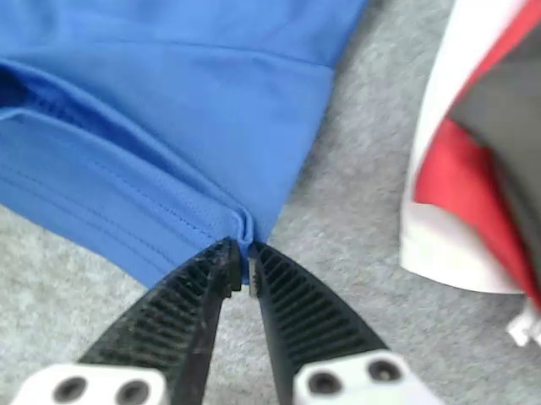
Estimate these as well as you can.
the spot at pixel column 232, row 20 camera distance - 13.8 centimetres.
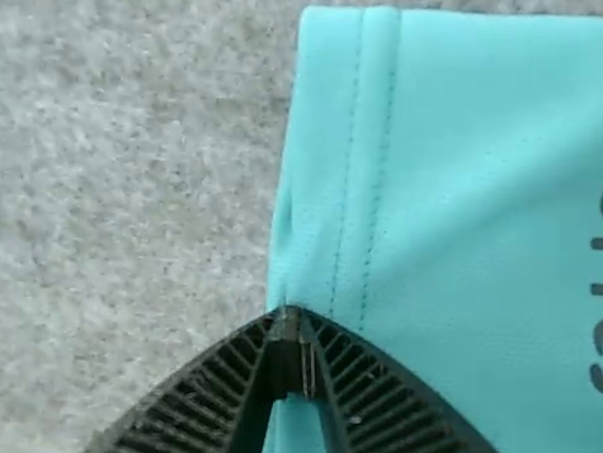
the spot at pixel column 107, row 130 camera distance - 12.6 centimetres.
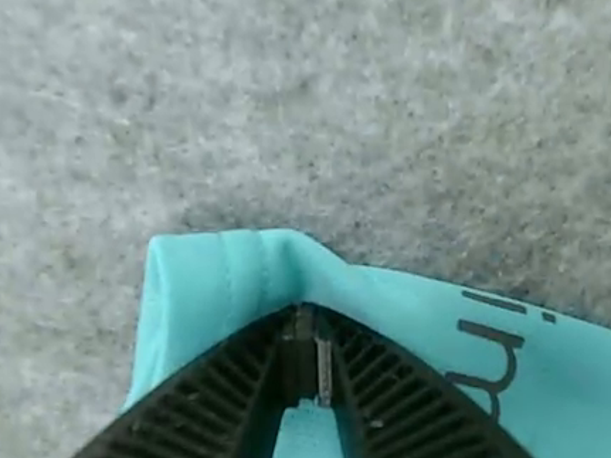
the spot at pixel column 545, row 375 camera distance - 11.7 centimetres.
